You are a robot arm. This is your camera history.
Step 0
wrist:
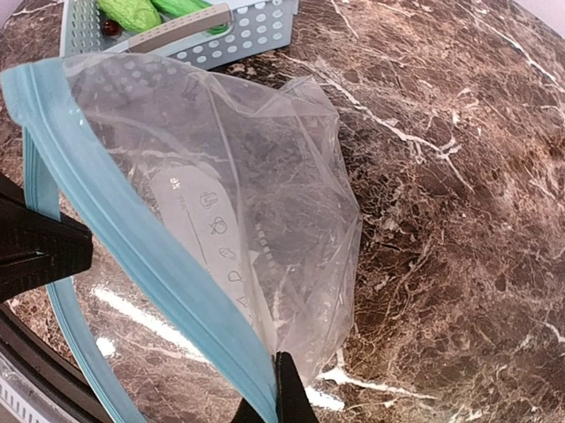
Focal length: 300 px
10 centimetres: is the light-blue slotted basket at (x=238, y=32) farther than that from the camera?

yes

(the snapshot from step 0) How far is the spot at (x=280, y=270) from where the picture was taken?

roughly 22.7 centimetres

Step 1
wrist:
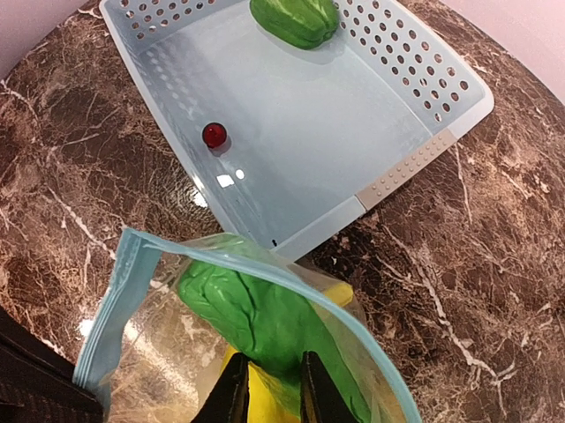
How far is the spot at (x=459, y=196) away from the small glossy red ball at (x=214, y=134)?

roughly 22.0 centimetres

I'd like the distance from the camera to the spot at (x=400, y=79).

roughly 24.5 centimetres

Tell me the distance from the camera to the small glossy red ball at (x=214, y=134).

roughly 23.5 centimetres

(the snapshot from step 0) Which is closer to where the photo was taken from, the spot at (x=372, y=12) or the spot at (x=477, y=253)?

the spot at (x=477, y=253)

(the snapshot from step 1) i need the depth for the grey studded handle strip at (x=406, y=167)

roughly 15.4 centimetres

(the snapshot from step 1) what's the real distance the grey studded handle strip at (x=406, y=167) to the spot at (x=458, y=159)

roughly 13.9 centimetres

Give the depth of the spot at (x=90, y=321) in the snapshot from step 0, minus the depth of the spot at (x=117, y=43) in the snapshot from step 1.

4.1 centimetres

